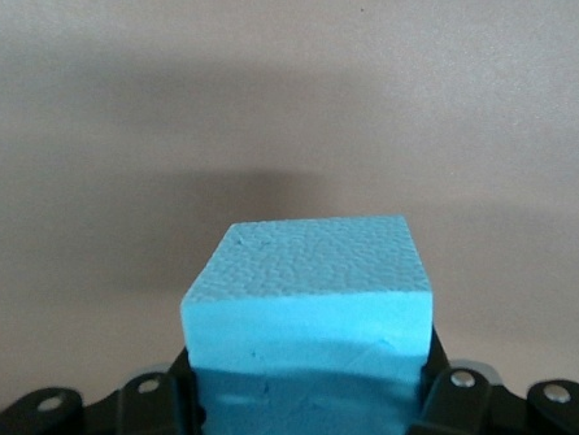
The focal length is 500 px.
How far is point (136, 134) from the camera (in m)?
0.257
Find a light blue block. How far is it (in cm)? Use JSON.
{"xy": [307, 313], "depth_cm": 11.3}
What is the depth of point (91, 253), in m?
0.264
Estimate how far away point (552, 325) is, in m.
0.277
